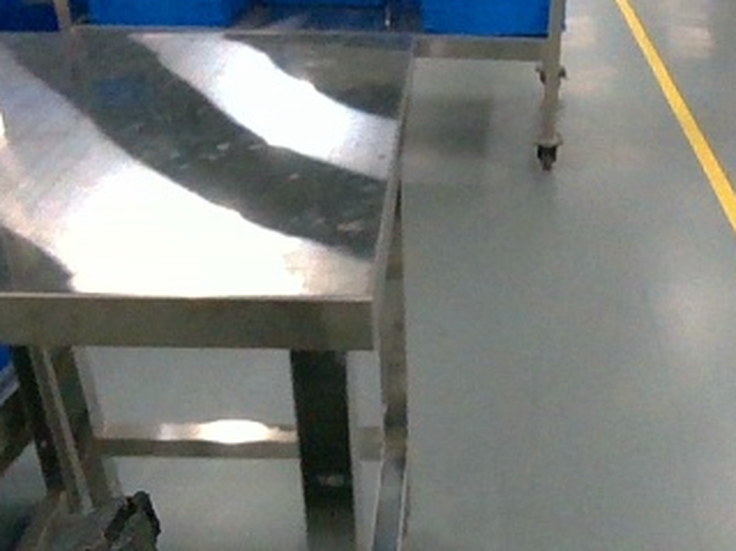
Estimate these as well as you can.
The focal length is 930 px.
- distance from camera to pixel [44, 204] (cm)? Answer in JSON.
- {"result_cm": 70.8}
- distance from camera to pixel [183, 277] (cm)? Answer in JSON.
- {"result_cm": 59.5}
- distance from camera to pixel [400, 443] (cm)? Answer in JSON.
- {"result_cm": 134.7}
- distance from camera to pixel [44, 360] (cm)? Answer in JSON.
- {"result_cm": 132.7}
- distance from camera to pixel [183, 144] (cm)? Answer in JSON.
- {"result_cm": 81.2}
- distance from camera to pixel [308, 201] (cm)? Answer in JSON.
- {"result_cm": 69.6}
